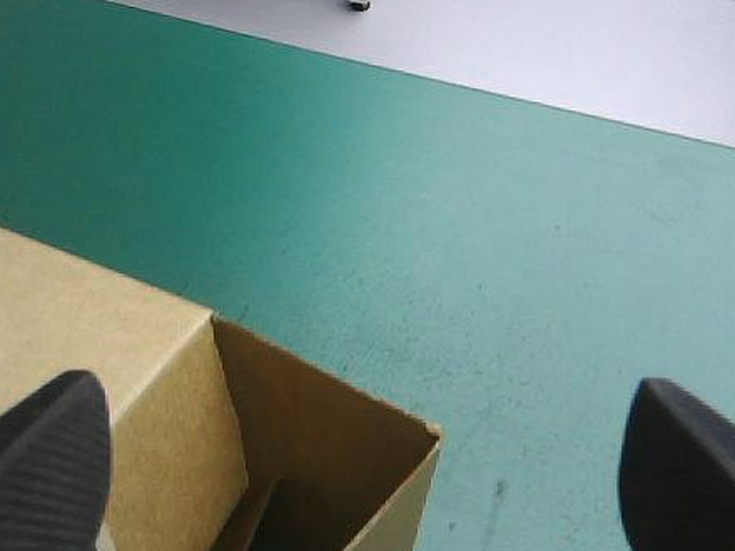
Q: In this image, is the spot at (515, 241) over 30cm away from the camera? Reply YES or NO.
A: YES
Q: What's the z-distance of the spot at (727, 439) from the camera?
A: about 10.2cm
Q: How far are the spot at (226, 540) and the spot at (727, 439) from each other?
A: about 34.0cm
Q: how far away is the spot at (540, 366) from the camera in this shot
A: about 55.0cm
